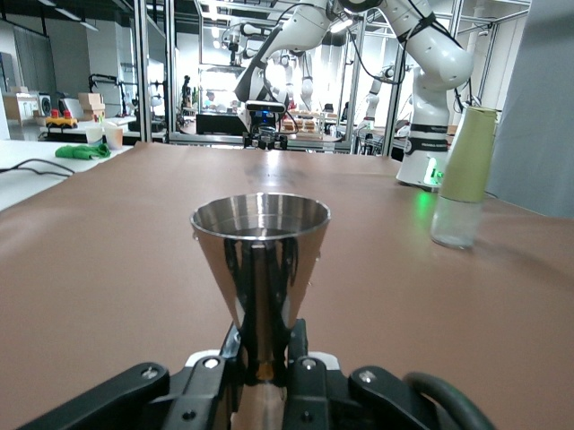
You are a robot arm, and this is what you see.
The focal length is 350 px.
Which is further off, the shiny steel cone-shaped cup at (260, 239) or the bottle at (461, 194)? bottle
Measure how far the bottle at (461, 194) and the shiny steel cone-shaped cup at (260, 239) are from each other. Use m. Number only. 0.561
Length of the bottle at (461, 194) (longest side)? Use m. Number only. 0.234
